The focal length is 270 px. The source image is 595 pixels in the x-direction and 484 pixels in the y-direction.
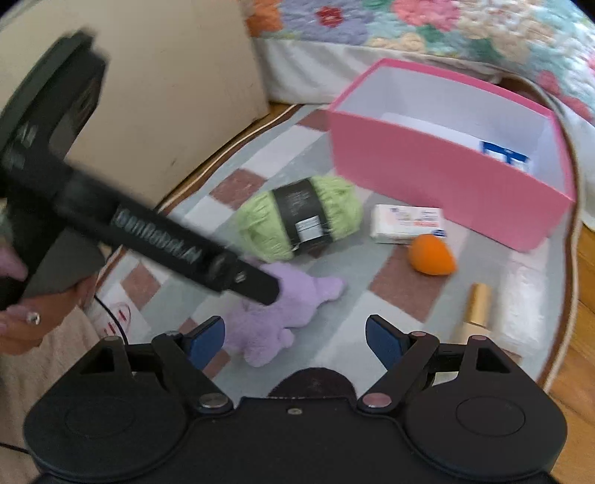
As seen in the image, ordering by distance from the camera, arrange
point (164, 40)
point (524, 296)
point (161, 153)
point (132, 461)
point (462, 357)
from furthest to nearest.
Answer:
point (161, 153), point (164, 40), point (524, 296), point (462, 357), point (132, 461)

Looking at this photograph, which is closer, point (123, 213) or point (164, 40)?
point (123, 213)

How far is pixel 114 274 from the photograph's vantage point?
33.9 cm

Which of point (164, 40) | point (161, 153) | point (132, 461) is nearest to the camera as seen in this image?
point (132, 461)

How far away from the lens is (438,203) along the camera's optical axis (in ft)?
0.926

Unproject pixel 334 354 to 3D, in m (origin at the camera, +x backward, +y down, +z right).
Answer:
(-0.243, 0.088, 0.036)

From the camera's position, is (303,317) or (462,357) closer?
(462,357)

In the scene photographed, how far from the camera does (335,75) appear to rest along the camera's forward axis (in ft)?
1.390

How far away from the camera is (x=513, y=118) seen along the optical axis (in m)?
0.274

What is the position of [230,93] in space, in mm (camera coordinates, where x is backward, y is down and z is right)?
(-401, -280, -109)

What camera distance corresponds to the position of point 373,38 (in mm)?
358

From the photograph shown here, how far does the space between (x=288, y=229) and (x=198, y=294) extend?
13.2 centimetres

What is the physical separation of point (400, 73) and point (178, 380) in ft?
1.533

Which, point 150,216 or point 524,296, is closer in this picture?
point 150,216

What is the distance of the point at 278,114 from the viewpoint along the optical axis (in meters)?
0.482

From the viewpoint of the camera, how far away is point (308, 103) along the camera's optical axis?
1.586ft

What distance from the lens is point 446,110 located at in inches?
13.61

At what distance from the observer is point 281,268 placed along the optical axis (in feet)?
0.859

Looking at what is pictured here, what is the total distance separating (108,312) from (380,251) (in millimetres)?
351

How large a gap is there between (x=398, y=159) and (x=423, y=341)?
0.775 ft

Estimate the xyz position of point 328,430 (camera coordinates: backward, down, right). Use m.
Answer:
(-0.049, 0.036, 0.007)

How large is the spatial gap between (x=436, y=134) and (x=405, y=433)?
0.447 metres

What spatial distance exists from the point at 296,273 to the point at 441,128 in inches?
13.78
